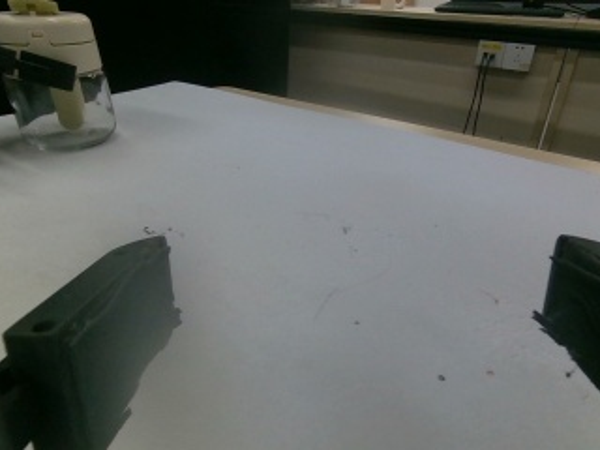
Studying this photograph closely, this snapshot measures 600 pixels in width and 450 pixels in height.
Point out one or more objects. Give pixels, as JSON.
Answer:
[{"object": "glass jar", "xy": [66, 117]}]

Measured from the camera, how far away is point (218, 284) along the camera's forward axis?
0.742 ft

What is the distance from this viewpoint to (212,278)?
23.0 centimetres

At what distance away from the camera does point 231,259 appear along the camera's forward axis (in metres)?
0.245

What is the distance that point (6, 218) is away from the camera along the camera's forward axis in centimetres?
28.9

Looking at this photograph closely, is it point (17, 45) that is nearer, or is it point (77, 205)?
point (77, 205)

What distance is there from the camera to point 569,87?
1.234 metres

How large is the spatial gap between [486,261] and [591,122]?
52.41 inches

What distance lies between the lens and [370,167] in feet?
1.188

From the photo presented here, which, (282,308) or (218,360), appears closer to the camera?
(218,360)

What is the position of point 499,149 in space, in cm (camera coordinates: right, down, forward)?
(23.8, -9.0, 47.1)

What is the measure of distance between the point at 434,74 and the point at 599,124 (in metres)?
0.554

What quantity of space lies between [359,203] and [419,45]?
1338mm

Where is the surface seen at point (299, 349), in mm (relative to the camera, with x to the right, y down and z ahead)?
(0, 57, 185)

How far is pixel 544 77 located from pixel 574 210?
4.005ft

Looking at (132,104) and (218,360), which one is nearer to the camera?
(218,360)

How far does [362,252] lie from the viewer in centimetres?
25.0

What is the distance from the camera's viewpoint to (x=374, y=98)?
1596 mm
